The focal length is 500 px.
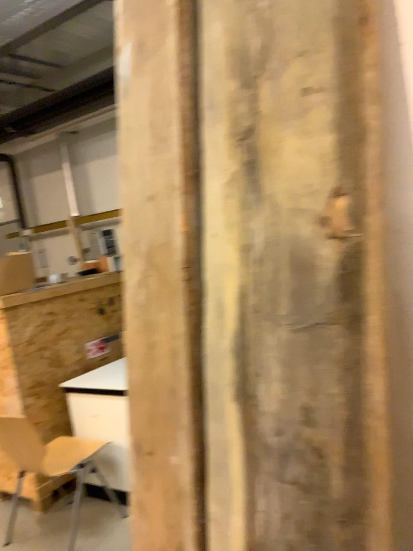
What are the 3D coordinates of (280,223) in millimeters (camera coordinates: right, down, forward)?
(95, -66, 641)

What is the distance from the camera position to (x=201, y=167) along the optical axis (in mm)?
761

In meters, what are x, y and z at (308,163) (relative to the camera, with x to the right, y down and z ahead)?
(0.13, -0.14, 0.63)

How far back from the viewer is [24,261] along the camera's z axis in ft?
11.1

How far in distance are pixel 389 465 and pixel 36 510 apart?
9.20ft

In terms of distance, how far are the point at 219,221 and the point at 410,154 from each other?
265 millimetres

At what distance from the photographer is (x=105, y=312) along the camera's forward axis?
3891 millimetres

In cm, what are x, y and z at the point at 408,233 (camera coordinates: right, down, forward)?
(25, -5, 61)

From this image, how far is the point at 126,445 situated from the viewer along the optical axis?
3.25 ft

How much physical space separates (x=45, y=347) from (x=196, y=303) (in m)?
2.75

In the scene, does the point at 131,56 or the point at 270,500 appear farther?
the point at 131,56

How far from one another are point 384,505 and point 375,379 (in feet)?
0.60

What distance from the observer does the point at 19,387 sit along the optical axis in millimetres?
3156

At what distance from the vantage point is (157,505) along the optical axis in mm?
886

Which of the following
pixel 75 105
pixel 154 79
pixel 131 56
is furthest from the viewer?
pixel 75 105

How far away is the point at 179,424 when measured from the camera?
0.83m

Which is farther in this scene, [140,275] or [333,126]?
[140,275]

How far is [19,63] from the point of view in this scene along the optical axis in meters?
4.15

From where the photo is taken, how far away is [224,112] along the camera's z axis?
2.34ft

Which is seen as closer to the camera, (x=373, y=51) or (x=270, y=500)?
(x=270, y=500)

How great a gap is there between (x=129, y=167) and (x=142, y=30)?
0.24 metres

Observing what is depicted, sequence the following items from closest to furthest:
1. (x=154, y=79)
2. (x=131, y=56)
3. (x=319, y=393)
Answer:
(x=319, y=393) < (x=154, y=79) < (x=131, y=56)

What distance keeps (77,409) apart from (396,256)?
2.83 m
